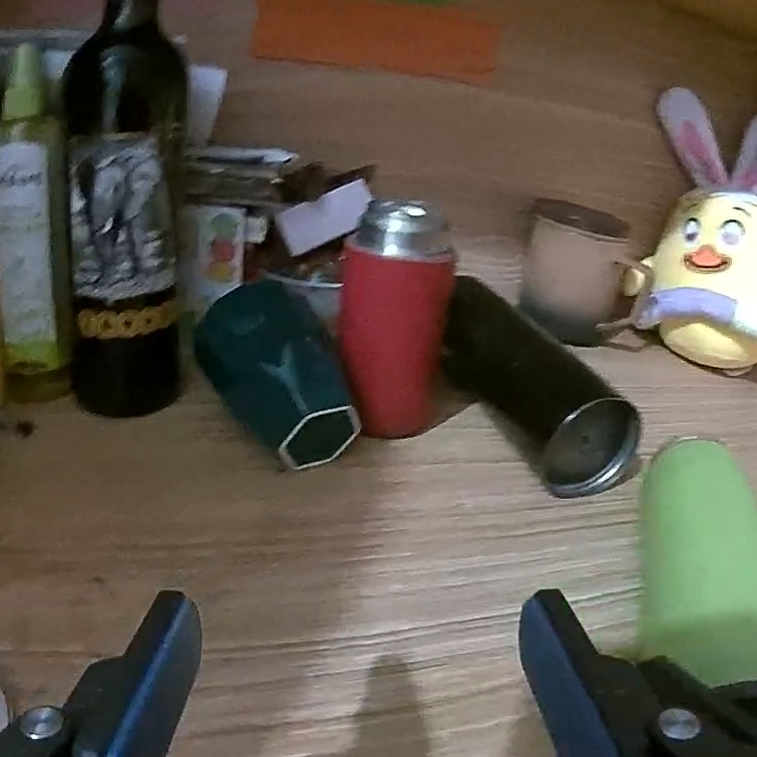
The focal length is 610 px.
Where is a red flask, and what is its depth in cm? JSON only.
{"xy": [398, 276], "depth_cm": 29.9}
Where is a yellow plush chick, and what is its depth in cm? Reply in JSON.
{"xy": [724, 271], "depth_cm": 45.8}
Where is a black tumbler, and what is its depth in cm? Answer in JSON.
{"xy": [580, 429], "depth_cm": 30.6}
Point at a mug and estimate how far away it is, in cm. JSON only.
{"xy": [574, 262], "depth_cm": 47.7}
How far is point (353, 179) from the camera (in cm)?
42.7
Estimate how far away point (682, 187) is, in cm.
54.2
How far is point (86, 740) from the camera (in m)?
0.07
